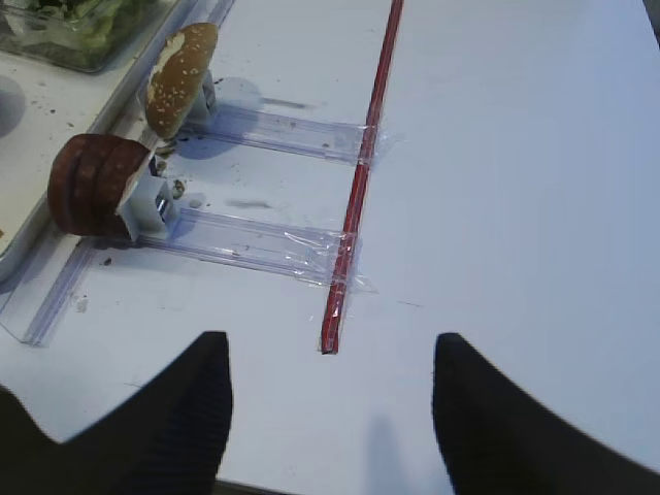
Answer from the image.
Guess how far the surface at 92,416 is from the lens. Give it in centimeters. 27.0 cm
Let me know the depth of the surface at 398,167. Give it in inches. 15.3 in
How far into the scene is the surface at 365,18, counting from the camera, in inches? 19.7 in
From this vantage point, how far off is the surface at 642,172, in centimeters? 39.8 cm
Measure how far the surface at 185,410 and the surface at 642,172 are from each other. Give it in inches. 16.4 in
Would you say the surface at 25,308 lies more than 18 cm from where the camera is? Yes
